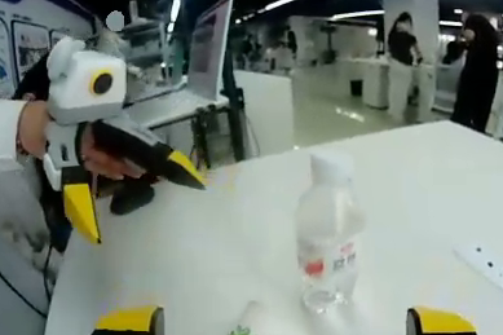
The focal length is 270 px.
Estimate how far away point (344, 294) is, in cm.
26.1
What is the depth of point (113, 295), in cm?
29.7
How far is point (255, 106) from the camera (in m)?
1.92
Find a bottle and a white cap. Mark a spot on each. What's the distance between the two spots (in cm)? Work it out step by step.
Bottle: pixel (329, 216), depth ≈ 20.8 cm
White cap: pixel (331, 167), depth ≈ 19.6 cm
Offset across the image ≈ 3.7 cm
Depth offset = 20.8 − 19.6 = 1.2 cm
Total distance = √(offset across the image² + depth offset²) = √(3.7² + 1.2²) = 3.9 cm
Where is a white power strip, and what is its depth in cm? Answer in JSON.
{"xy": [494, 270], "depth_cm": 27.2}
